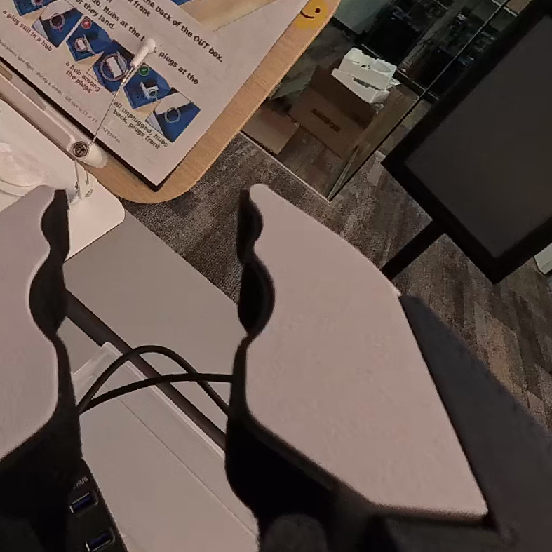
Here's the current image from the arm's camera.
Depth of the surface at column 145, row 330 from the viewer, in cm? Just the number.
50.5
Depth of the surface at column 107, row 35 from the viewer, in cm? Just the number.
38.1
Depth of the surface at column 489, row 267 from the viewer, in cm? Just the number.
87.0
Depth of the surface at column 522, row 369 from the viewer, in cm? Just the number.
287.8
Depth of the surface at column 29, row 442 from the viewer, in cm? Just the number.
6.7
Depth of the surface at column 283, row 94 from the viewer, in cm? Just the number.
362.5
